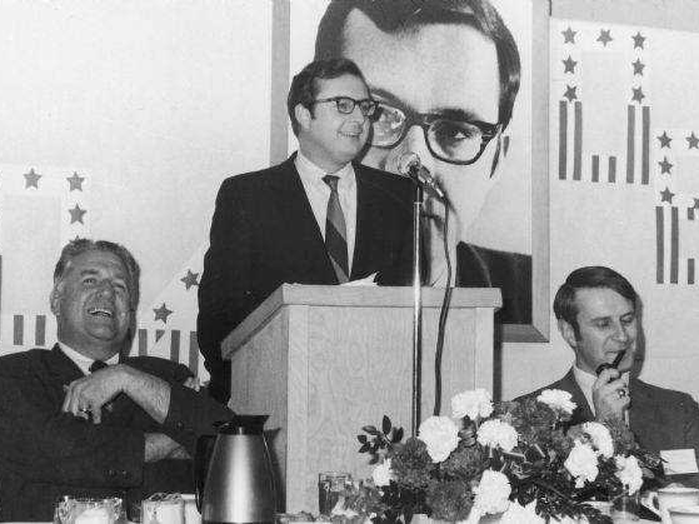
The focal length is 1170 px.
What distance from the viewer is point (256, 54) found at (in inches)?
184

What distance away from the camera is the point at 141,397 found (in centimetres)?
381

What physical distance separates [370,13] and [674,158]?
149 centimetres

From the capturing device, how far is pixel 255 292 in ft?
15.0

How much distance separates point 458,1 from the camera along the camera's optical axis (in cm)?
494

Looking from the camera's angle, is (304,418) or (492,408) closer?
(492,408)

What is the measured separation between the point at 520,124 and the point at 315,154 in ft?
2.97

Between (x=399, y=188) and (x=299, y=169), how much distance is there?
1.41 ft

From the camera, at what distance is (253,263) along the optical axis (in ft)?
15.0

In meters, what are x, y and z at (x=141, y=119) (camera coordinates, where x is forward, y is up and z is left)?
(4.52, 0.55, 0.80)

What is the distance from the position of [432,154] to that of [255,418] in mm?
2929

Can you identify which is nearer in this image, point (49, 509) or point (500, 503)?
point (500, 503)

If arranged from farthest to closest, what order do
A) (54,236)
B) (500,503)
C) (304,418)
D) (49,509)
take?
(54,236)
(49,509)
(304,418)
(500,503)

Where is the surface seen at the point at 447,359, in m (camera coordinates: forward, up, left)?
(2.76, -0.23, -0.23)

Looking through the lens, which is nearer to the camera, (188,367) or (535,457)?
(535,457)

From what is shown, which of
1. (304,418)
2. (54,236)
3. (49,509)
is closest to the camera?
(304,418)

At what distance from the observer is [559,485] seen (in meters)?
1.95

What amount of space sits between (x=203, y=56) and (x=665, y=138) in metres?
2.05

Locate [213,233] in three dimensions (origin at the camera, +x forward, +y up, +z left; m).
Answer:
(4.54, 0.11, 0.53)

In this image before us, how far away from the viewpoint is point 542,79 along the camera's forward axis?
498cm

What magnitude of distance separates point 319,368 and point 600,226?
105 inches

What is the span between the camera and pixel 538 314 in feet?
15.8

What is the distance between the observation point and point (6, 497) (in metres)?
3.78
